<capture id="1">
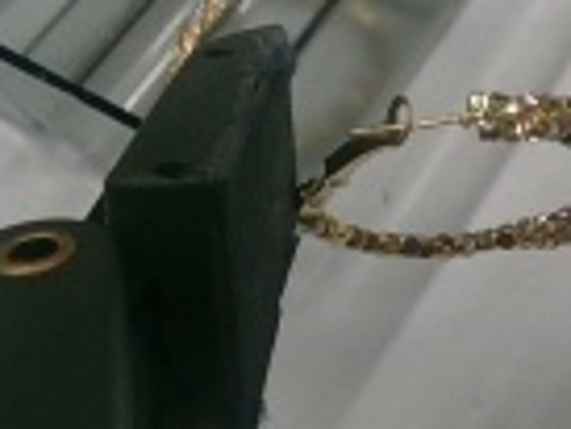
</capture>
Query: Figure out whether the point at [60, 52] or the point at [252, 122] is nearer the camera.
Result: point at [252, 122]
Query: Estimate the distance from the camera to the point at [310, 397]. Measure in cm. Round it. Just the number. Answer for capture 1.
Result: 16
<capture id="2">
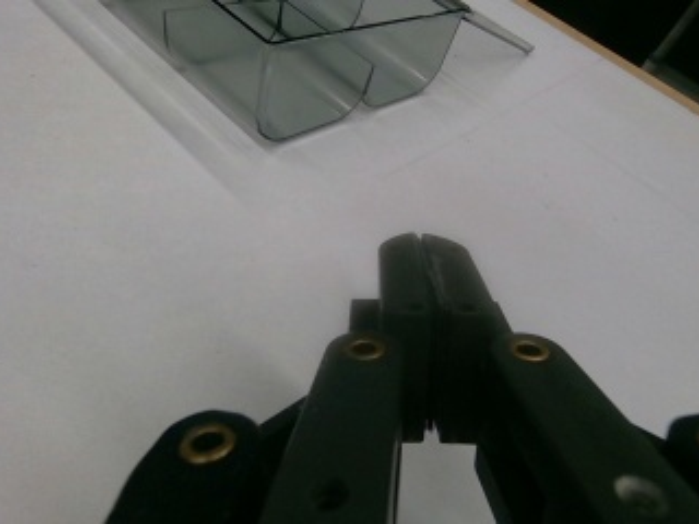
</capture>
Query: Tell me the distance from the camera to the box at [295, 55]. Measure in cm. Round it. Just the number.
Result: 17
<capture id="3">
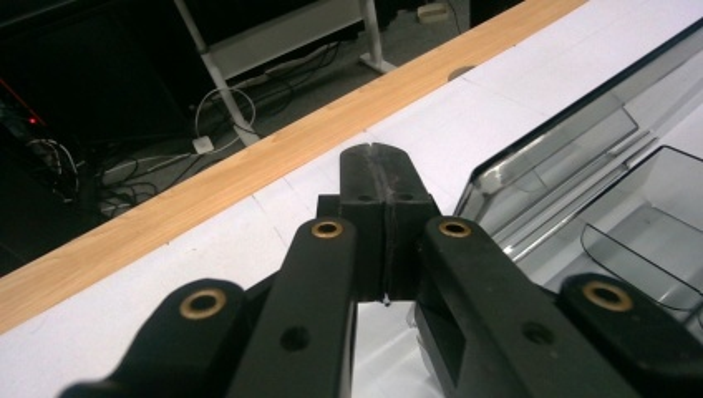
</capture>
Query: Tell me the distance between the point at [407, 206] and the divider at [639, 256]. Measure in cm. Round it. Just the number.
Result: 17
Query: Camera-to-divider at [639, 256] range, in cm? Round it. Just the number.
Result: 18
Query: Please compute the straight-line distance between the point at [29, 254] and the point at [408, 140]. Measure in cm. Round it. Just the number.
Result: 132
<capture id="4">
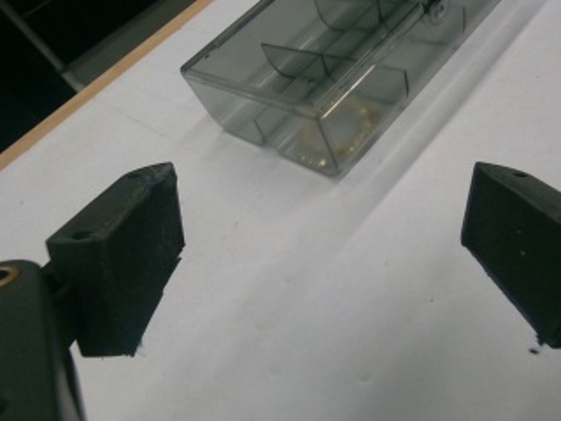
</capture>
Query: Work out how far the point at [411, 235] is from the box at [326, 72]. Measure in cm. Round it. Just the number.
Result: 13
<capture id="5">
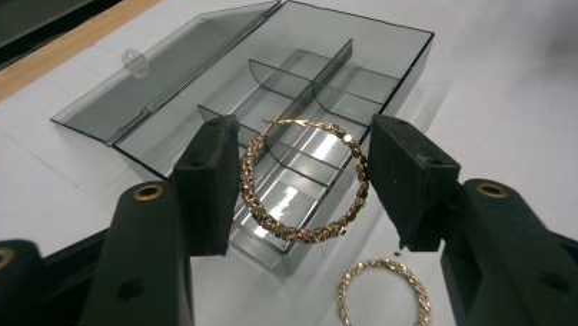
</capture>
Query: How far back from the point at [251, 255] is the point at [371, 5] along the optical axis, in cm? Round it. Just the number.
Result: 15
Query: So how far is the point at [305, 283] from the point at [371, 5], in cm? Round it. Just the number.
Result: 29
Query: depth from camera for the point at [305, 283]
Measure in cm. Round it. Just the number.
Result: 16
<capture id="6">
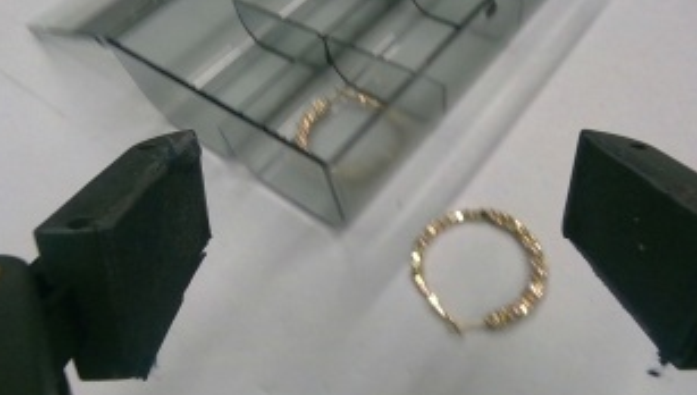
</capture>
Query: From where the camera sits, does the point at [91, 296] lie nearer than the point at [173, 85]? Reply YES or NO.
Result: YES
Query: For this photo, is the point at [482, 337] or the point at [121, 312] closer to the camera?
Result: point at [121, 312]
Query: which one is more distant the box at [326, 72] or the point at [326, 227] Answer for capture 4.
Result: box at [326, 72]
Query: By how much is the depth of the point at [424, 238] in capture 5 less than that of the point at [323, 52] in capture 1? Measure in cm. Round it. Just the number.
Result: 6
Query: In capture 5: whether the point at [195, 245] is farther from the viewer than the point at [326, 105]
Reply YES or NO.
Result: NO
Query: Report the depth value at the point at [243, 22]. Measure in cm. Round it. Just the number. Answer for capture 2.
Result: 16
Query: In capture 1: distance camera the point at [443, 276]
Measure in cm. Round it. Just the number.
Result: 16
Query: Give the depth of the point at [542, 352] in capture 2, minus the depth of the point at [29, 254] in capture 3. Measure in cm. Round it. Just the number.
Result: -102
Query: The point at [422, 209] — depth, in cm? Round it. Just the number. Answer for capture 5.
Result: 8
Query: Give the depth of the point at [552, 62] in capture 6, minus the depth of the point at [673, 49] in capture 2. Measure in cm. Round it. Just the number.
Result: -110
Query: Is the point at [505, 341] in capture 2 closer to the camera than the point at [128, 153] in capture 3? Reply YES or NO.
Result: YES
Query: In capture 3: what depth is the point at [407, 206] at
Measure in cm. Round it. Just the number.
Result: 9
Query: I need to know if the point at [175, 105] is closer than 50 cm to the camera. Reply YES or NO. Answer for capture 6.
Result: YES
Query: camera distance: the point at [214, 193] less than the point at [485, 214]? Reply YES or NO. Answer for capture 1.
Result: YES
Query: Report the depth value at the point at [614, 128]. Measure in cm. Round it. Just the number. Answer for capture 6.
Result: 19
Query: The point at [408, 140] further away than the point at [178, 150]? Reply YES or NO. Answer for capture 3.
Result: NO
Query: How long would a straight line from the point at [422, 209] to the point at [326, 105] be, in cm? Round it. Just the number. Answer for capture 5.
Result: 17
